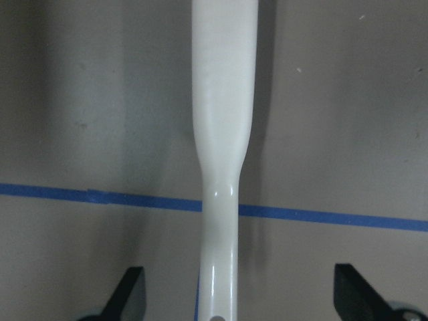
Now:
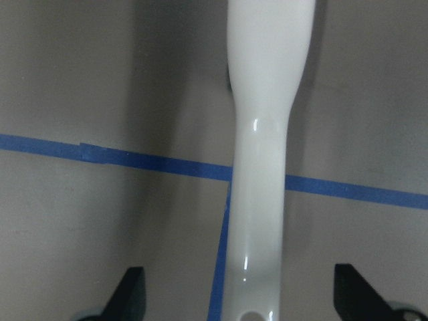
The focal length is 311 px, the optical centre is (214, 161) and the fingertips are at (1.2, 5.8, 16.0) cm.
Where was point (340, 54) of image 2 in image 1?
[285, 113]
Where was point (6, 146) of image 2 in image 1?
[29, 194]
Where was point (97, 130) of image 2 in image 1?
[100, 178]
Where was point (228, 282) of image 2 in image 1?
[201, 293]
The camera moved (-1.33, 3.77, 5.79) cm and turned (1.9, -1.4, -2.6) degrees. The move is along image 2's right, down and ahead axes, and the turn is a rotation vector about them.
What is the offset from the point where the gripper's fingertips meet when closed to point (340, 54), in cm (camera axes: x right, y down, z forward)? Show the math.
Match in image 1: (285, 113)
Lens distortion: small
Corrected for the turn = (285, 113) rotated by (-1.9, 1.4, 2.6) degrees = (295, 127)
Disparity in y = 127 - 54 = 73 px
Pixels from centre = 127 - 161 = -34 px
Depth = (focal length × move down - pixels from centre × move ahead) / disparity = (311 × 3.77 - (-34) × 5.79) / 73 = (1172.47 - (-196.86)) / 73 = 1369.33 / 73 = 18.8 cm
Right of the camera = (x - centre x) × depth / focal length = (340 - 214) × 18.8 / 311 = 7.6 cm
Down from the camera = (y - centre y) × depth / focal length = (54 - 161) × 18.8 / 311 = -6.5 cm
Offset = (right, down, depth) - fingertips = (7.6, -6.5, 18.8) - (1.2, 5.8, 16.0) = (6.4, -12.3, 2.8) cm
Between the fingers? no
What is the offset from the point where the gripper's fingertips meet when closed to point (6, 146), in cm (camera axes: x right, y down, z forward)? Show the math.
Match in image 1: (29, 194)
Lens distortion: small
Corrected for the turn = (29, 194) rotated by (-1.9, 1.4, 2.6) degrees = (37, 196)
Disparity in y = 196 - 146 = 50 px
Pixels from centre = 196 - 161 = 35 px
Depth = (focal length × move down - pixels from centre × move ahead) / disparity = (311 × 3.77 - 35 × 5.79) / 50 = (1172.47 - 202.65) / 50 = 969.82 / 50 = 19.4 cm
Right of the camera = (x - centre x) × depth / focal length = (6 - 214) × 19.4 / 311 = -13.0 cm
Down from the camera = (y - centre y) × depth / focal length = (146 - 161) × 19.4 / 311 = -0.9 cm
Offset = (right, down, depth) - fingertips = (-13.0, -0.9, 19.4) - (1.2, 5.8, 16.0) = (-14.2, -6.7, 3.4) cm
Between the fingers? no
